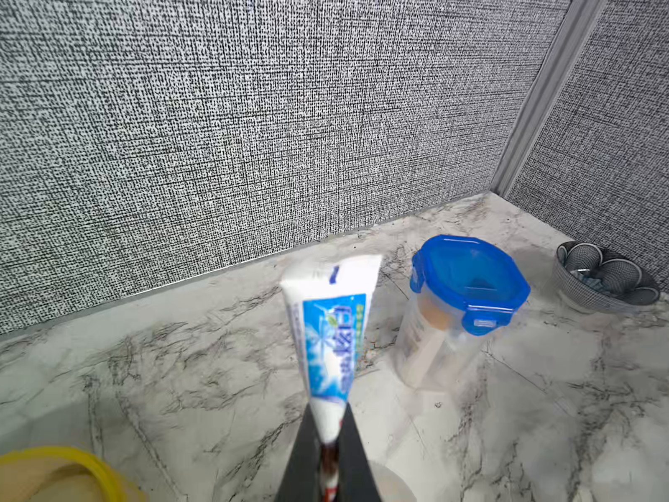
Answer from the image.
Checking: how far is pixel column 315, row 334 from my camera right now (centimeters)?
Approximately 6.7 cm.
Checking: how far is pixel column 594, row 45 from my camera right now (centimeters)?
Approximately 51.3 cm.
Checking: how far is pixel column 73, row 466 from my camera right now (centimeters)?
Approximately 18.0 cm.
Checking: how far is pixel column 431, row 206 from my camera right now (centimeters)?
Approximately 60.6 cm.
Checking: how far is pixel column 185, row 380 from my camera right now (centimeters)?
Approximately 27.8 cm.
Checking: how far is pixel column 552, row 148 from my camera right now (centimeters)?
Approximately 60.1 cm.
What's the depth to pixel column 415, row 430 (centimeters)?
Approximately 26.9 cm.
